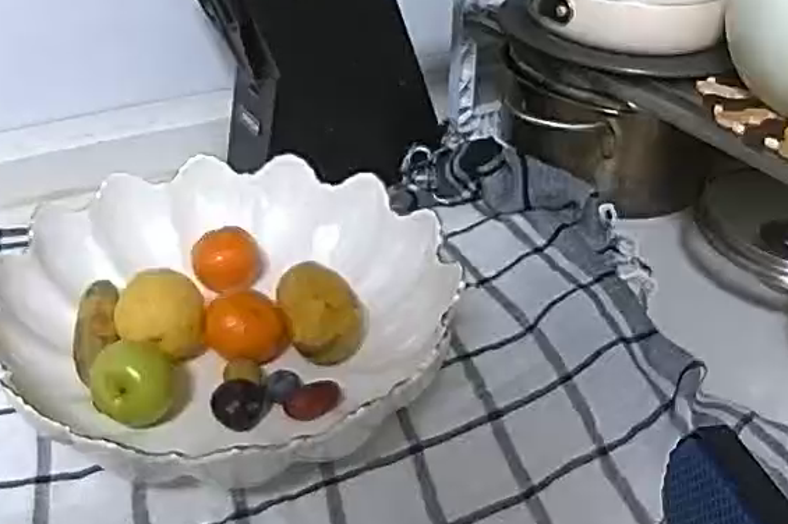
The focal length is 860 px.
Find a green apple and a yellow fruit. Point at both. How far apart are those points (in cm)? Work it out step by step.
Green apple: at (134, 381), depth ≈ 44.9 cm
Yellow fruit: at (158, 311), depth ≈ 49.3 cm
Gap in the image plane ≈ 3.3 cm
Depth gap = 49.3 - 44.9 = 4.4 cm
Total distance = sqrt(gap in the image plane^2 + depth gap^2) = sqrt(3.3^2 + 4.4^2) = 5.5 cm
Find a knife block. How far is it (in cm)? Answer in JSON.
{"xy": [315, 39], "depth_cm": 62.0}
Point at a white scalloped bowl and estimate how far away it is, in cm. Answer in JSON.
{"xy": [315, 206], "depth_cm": 59.4}
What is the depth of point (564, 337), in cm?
52.7
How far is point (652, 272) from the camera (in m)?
0.593
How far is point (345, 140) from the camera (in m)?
0.669
